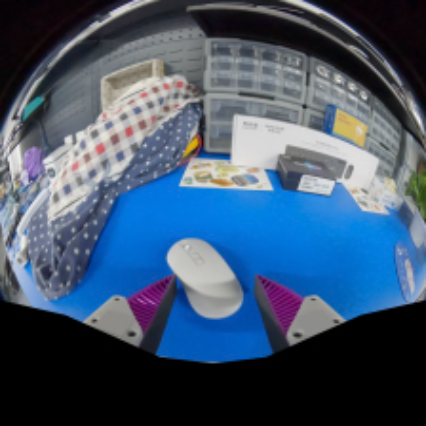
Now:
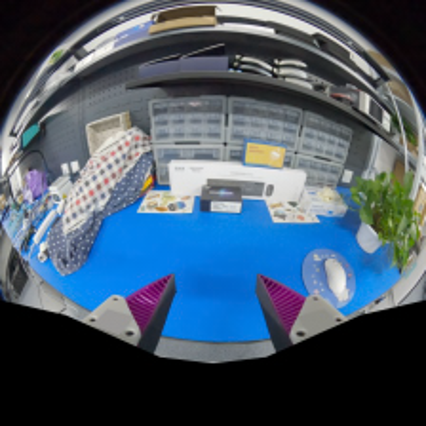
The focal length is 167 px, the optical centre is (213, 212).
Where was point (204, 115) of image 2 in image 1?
[280, 66]
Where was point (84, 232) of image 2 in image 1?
[81, 219]
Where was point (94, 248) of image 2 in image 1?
[99, 248]
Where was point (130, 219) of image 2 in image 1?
[166, 195]
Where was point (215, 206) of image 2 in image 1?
[305, 182]
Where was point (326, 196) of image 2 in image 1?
[392, 187]
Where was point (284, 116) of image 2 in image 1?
[358, 94]
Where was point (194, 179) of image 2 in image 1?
[270, 144]
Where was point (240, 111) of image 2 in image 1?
[321, 74]
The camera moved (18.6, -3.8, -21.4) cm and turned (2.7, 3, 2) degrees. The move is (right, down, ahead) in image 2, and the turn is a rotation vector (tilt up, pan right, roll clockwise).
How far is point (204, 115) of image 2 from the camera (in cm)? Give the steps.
Match in image 1: (280, 66)
Lens distortion: too large to triangulate
Depth by eye ≈ 51.6 cm
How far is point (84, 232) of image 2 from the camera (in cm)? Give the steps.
Match in image 1: (81, 219)
Lens distortion: too large to triangulate
Depth by eye ≈ 43.0 cm
